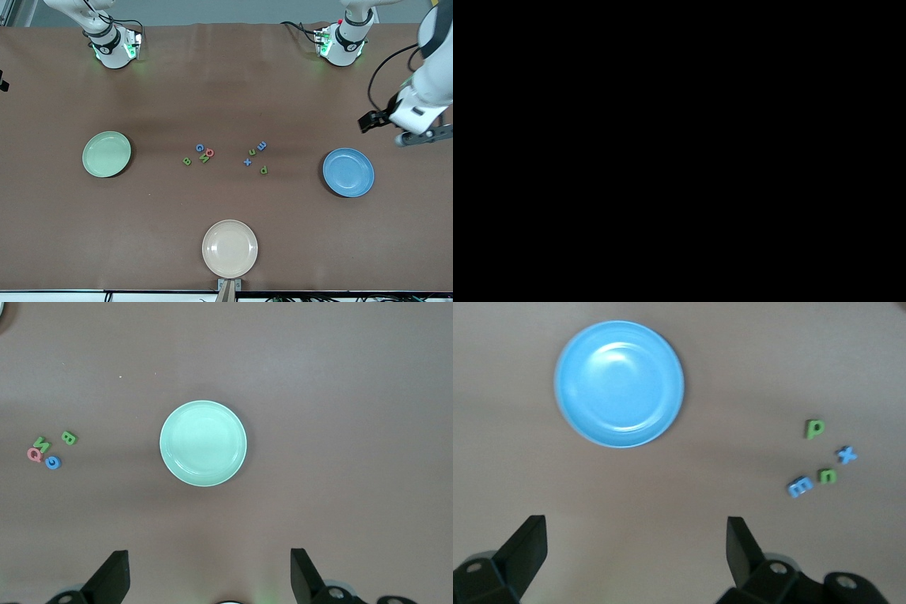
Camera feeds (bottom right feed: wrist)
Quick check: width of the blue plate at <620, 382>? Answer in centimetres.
20.3
